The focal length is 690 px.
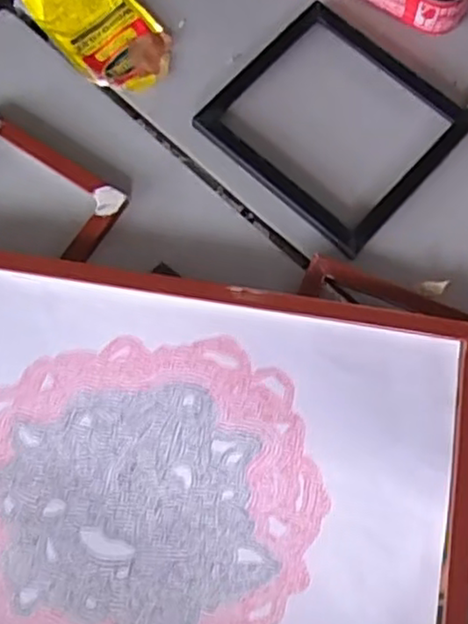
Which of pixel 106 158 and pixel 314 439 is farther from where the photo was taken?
pixel 106 158

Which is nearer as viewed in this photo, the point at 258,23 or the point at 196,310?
the point at 196,310

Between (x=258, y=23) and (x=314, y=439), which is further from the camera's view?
(x=258, y=23)

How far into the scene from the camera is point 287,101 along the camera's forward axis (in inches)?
27.06

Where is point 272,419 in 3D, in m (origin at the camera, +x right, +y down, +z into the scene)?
(0.034, 0.094, 0.604)

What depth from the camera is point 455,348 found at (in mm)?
605

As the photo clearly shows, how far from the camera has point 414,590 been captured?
1.876 feet

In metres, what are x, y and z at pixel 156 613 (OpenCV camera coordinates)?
(-0.063, 0.248, 0.577)

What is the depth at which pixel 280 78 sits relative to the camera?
69.1cm

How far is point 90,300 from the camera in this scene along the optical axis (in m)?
0.629

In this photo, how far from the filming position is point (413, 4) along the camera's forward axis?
68.5 cm

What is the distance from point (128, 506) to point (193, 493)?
0.057 m

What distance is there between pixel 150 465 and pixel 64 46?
1.446 ft

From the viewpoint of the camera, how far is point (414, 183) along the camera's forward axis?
0.660 m

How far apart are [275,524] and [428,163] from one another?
1.206ft

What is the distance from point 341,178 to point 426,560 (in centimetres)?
35.1

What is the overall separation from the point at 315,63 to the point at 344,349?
0.979ft

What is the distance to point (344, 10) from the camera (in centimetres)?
71.0

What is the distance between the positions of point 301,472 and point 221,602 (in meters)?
0.124

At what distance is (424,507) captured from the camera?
58.3 centimetres

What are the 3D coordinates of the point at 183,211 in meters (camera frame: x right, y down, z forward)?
(-0.049, -0.099, 0.668)
